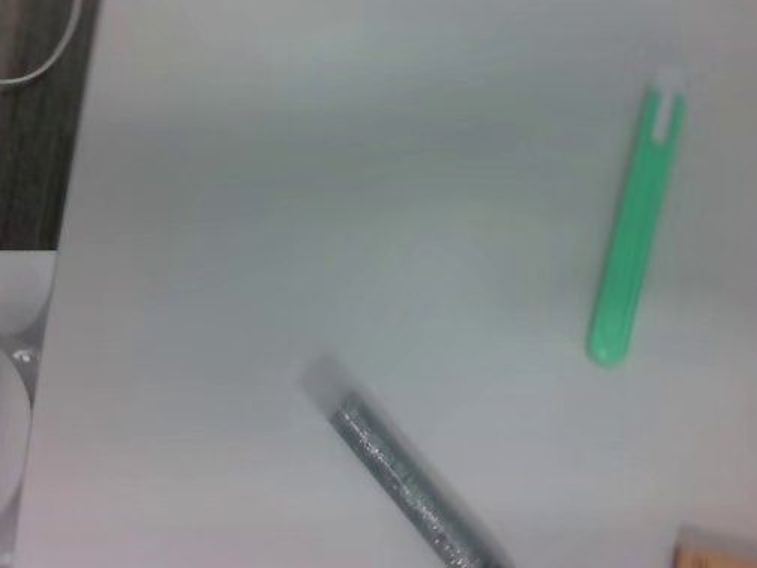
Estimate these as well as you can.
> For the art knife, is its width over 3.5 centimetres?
No
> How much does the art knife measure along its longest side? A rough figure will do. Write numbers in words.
Twelve centimetres
